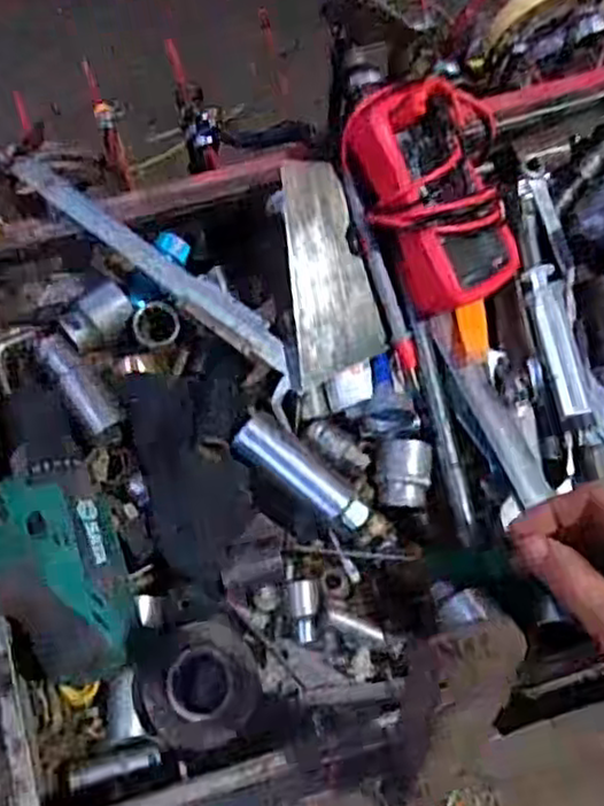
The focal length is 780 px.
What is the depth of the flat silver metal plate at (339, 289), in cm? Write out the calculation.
Edge pixels: (317, 161), (341, 372)
True size ≈ 13.1 cm
Size in the image = √((341 - 317)² + (372 - 161)²) = 212 px
Distance from the camera = focal length × true size / size in the image = 780 × 13.1 / 212 = 48.2 cm
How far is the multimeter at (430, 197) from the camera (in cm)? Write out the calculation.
Edge pixels: (385, 85), (491, 296)
True size ≈ 14.7 cm
Size in the image = √((491 - 385)² + (296 - 85)²) = 236 px
Distance from the camera = focal length × true size / size in the image = 780 × 14.7 / 236 = 48.6 cm
